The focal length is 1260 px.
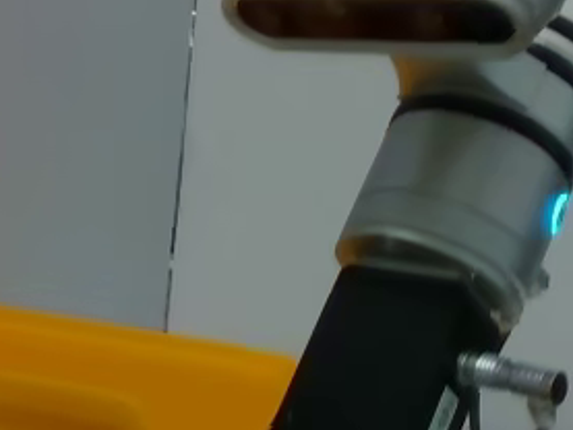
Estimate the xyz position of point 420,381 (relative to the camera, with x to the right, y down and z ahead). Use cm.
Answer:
(3.2, 4.0, 30.1)

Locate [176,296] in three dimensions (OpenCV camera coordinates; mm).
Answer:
(-82, 61, 941)

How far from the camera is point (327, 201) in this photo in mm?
926

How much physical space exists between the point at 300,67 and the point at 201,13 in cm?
8.5

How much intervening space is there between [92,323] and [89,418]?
0.530 ft

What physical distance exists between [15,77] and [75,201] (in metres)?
0.105

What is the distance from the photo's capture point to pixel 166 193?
92.7 cm

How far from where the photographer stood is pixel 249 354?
541 mm

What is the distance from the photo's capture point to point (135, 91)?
872 millimetres

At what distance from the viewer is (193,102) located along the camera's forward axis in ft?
3.081

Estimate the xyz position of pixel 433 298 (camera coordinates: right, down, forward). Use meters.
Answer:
(0.036, 0.021, 0.315)

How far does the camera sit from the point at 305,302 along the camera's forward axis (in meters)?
0.930

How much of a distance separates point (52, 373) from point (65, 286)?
0.244 metres

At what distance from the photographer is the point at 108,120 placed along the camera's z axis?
84.0cm

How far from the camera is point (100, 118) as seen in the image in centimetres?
83.2

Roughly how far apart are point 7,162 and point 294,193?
256mm

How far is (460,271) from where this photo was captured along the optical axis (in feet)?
1.037
